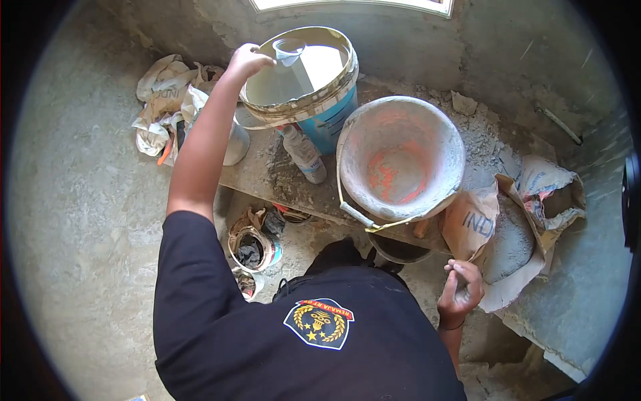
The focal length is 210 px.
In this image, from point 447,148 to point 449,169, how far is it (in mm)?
51

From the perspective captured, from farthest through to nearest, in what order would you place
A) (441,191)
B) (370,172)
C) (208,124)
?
(370,172) > (441,191) > (208,124)

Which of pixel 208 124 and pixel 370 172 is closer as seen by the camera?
pixel 208 124

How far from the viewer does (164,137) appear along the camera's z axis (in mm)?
797

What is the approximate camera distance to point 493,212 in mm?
344

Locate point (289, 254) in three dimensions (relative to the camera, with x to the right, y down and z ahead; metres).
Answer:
(-0.270, 0.419, 1.551)

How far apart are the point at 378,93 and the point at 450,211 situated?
18.42 inches

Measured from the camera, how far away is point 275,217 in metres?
1.547

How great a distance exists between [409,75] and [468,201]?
1.539ft

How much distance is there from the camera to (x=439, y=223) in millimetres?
530

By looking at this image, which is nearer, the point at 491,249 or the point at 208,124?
the point at 208,124

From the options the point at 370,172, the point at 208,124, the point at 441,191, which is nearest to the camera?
the point at 208,124

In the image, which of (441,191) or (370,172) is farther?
(370,172)

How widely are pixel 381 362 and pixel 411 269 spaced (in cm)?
137.4

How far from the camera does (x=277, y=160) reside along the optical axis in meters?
0.692

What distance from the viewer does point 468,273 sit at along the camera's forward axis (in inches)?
9.61

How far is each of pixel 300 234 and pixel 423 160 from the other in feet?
3.889

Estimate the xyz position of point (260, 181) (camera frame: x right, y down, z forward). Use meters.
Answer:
(-0.222, -0.066, 0.697)

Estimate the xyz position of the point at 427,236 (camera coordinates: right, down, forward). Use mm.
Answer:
(301, 105, 536)

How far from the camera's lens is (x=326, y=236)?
5.060ft

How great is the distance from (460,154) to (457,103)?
0.305m

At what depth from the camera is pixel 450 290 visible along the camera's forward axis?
262mm

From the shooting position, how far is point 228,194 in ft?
5.526
